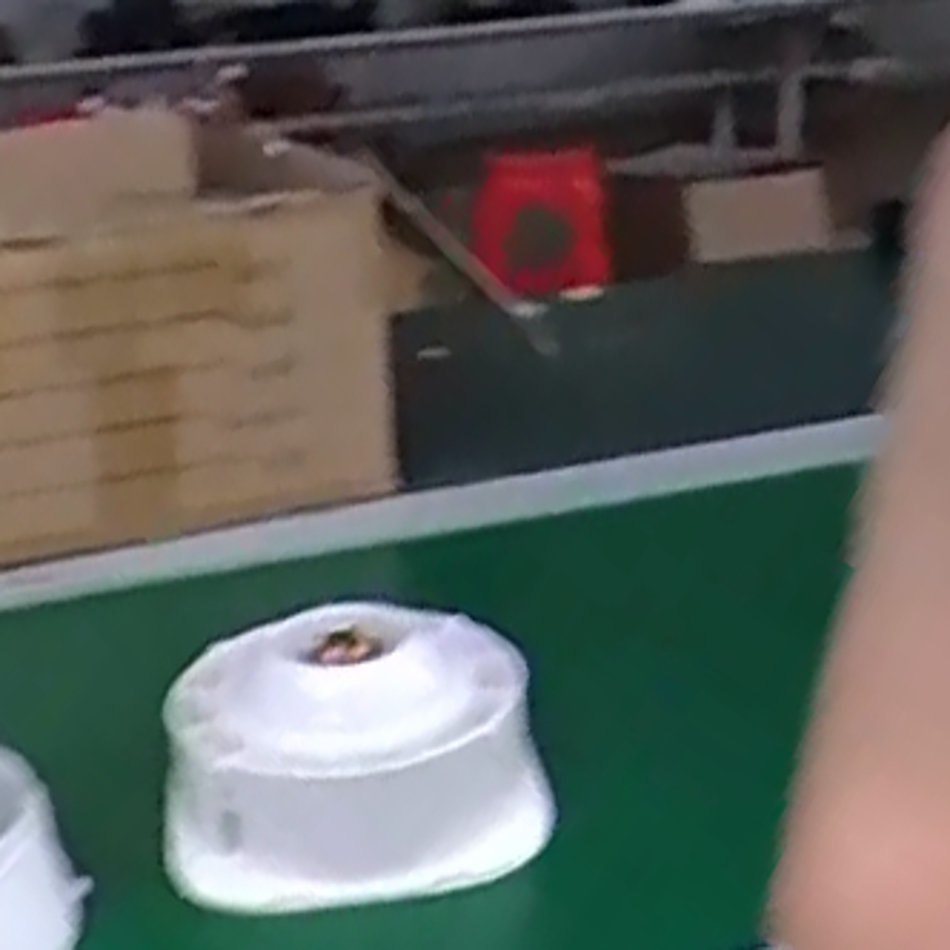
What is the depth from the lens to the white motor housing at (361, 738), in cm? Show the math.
Edge pixels: (163, 808), (557, 808)
Real size across the line of sight ≈ 14.7 cm
Size in the image = 557 − 163 = 394 px
Focal length ≈ 1650 px
Distance from the camera = focal length × real size ÷ size in the image = 1650 × 14.7 ÷ 394 = 61.6 cm
